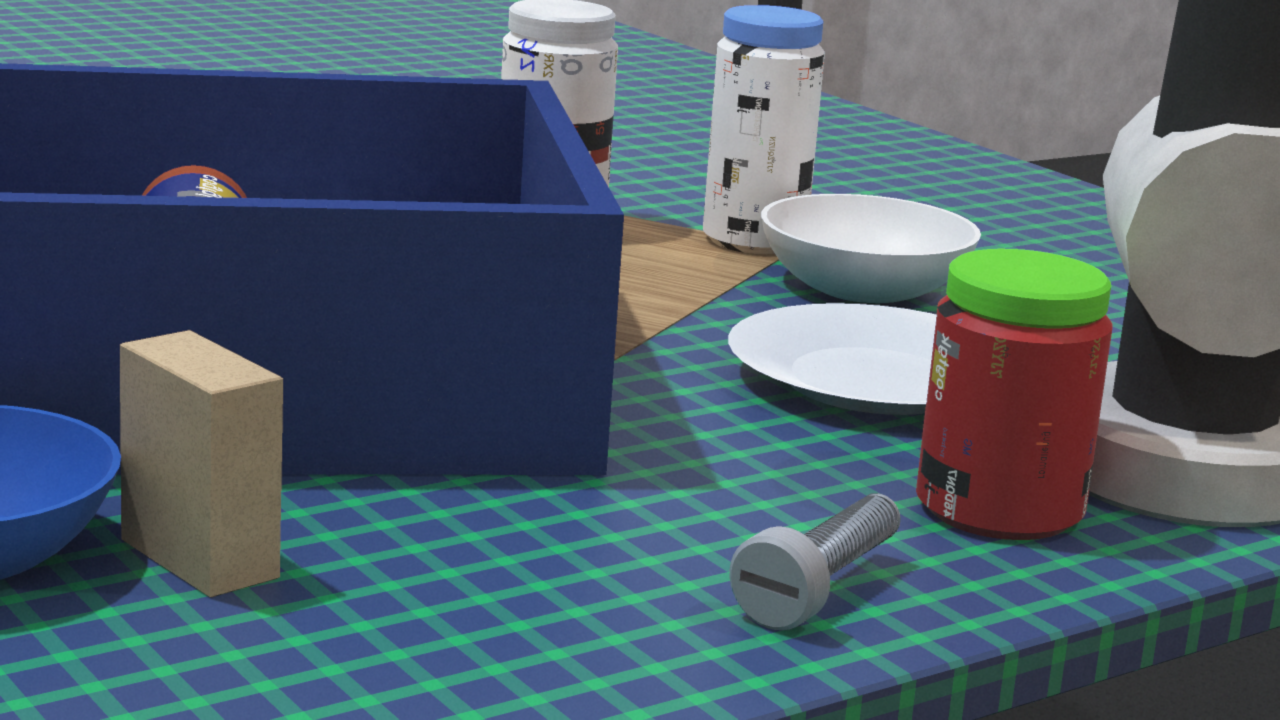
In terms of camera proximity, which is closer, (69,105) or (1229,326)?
(1229,326)

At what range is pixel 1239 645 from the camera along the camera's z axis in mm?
2466

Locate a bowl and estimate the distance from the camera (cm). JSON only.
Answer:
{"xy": [868, 234], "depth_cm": 134.1}

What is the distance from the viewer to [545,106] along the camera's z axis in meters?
1.146

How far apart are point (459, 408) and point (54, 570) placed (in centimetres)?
19.2

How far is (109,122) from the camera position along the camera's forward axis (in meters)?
1.160

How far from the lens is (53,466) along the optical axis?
91.3 centimetres

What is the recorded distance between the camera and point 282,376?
3.157 ft

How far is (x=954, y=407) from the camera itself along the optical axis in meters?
0.955

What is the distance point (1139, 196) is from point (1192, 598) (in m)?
0.172

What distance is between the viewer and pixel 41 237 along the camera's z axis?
3.036ft

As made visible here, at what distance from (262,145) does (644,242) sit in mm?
271

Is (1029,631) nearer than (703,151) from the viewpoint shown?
Yes

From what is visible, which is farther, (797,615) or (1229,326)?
(1229,326)

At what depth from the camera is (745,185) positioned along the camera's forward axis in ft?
4.363

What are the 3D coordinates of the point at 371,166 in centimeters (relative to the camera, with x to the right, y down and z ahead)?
(-14.2, -10.2, 119.1)

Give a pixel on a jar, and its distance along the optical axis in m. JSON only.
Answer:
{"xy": [761, 120], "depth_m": 1.316}

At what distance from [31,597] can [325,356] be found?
173 millimetres

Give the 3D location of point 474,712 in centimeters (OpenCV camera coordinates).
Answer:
(-5.8, 12.3, 78.9)
